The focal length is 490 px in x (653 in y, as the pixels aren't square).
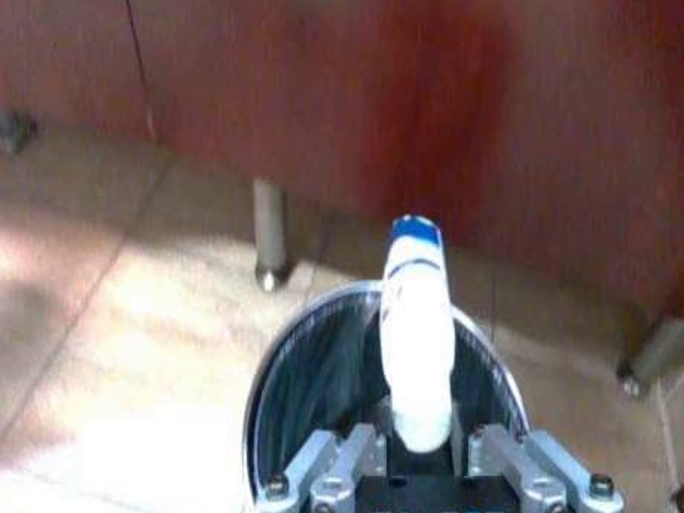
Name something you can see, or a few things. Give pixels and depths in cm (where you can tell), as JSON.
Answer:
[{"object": "small white tube", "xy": [418, 330], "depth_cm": 22.0}, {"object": "trash bin", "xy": [307, 375]}]

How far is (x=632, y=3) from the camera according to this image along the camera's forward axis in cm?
38.7

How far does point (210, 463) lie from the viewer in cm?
64.4

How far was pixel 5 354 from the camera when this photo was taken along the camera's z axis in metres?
0.70

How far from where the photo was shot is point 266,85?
0.53 meters

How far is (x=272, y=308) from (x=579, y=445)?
488 millimetres

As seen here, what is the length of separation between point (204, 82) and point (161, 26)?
0.06 m

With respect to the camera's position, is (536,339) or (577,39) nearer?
(577,39)

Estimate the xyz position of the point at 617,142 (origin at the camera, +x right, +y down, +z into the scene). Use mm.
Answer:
(278, -87, 458)

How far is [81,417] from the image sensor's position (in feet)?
2.17

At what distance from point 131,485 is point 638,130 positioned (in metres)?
0.65

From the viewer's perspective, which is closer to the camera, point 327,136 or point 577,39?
point 577,39

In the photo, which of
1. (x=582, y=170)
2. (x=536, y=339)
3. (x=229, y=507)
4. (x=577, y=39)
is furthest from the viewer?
(x=536, y=339)

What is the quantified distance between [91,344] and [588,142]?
67.3 centimetres

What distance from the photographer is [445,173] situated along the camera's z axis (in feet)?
1.75

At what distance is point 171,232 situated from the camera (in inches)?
32.50

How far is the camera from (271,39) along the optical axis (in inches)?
19.74

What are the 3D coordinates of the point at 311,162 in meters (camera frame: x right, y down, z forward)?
(-0.034, -0.082, 0.574)
